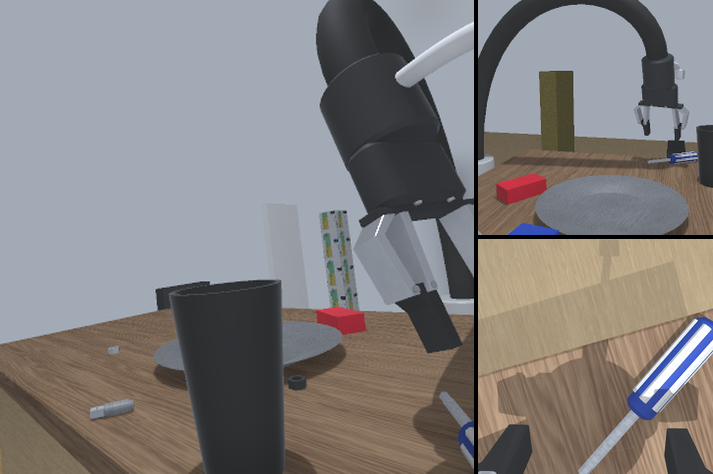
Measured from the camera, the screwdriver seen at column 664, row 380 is 177 mm away.
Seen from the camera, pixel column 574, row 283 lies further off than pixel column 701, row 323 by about 959 mm.
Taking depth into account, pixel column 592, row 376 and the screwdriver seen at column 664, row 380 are 55 mm apart.
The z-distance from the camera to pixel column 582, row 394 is 208 mm.
